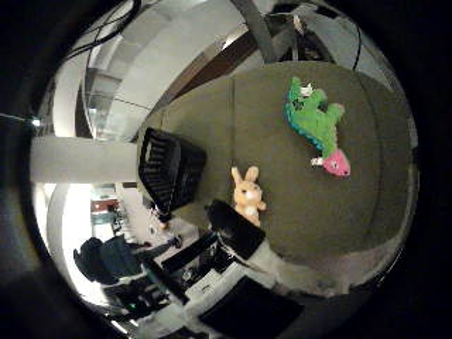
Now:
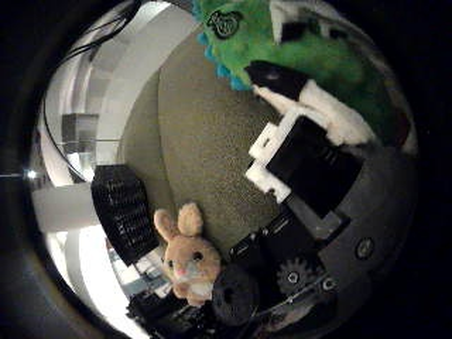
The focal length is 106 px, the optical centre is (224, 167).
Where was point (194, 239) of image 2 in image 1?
[253, 182]
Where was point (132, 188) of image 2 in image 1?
[200, 153]
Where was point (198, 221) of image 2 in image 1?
[256, 175]
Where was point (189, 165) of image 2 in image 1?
[254, 151]
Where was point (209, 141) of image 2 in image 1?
[269, 144]
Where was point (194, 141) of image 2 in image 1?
[260, 141]
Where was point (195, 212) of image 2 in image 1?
[257, 171]
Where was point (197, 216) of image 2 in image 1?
[257, 173]
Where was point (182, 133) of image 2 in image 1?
[254, 135]
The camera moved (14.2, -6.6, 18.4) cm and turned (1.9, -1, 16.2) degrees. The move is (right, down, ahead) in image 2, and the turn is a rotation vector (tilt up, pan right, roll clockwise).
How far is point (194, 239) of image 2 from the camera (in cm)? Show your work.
Match in image 1: (253, 182)
Lens distortion: too large to triangulate
Estimated depth ~ 12.3 cm
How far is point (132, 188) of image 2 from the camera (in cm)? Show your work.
Match in image 1: (200, 153)
Lens distortion: too large to triangulate
Estimated depth ~ 21.0 cm
